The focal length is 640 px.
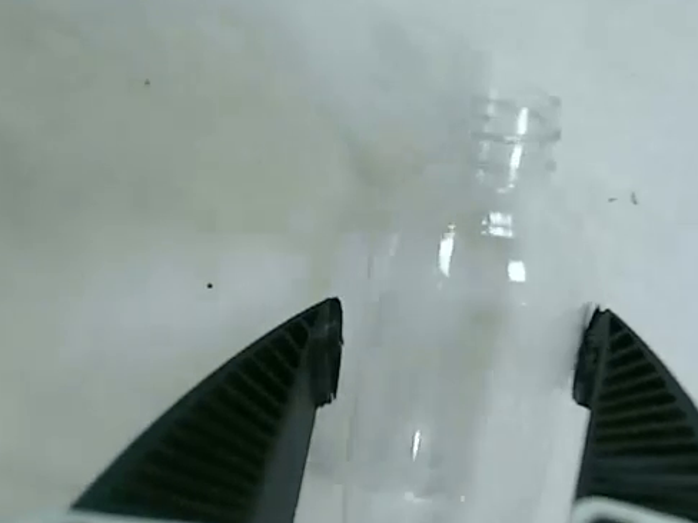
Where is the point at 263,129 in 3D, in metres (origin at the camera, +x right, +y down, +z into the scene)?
(-0.017, -0.026, 0.128)

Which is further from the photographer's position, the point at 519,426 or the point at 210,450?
the point at 519,426

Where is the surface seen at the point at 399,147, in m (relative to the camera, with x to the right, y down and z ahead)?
(0.010, -0.023, 0.129)

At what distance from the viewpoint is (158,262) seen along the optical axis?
5.50 inches

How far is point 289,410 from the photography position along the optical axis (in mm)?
105

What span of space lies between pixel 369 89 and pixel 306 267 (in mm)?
40

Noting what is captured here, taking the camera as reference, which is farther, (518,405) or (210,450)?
(518,405)

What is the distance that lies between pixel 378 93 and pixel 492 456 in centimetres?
9.2

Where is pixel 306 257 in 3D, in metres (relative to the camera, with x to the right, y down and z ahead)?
(-0.009, -0.001, 0.139)

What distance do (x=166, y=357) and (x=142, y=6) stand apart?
0.243 ft

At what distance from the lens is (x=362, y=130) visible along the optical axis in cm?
12.8

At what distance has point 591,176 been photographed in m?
0.129

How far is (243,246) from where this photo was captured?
138 millimetres

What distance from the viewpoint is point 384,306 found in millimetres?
142

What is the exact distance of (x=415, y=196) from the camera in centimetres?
13.3

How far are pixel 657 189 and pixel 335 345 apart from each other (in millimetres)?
74

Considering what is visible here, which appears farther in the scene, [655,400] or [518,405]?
[518,405]

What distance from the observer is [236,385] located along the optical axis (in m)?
0.108

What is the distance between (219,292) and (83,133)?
0.136ft

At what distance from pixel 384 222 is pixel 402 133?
0.062 ft

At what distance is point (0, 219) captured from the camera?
5.38 inches
